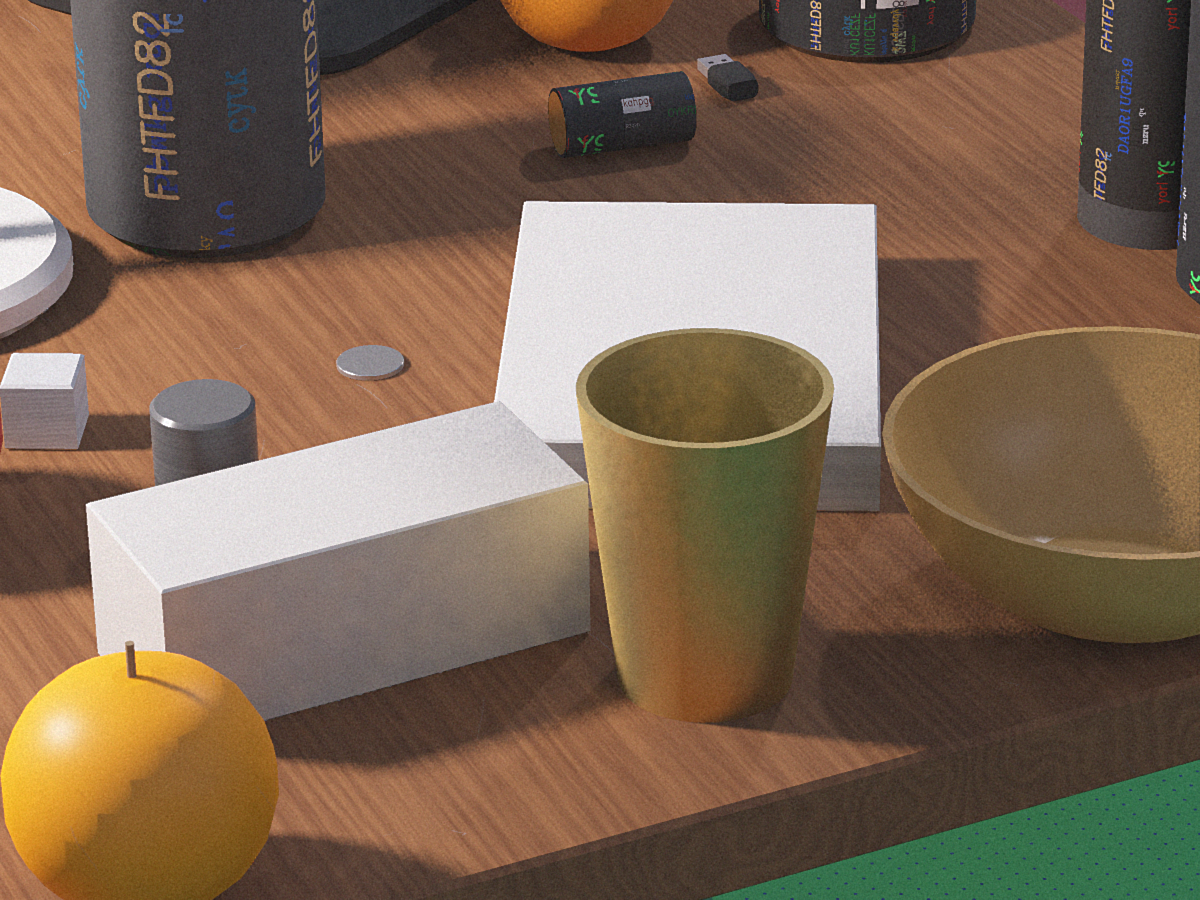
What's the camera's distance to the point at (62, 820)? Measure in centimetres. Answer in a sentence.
It's about 113 cm away.
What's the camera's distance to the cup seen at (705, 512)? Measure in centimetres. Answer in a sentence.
It's about 120 cm away.
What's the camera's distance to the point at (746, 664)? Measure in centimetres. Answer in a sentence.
It's about 124 cm away.
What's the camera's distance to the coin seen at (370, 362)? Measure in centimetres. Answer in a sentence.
It's about 144 cm away.
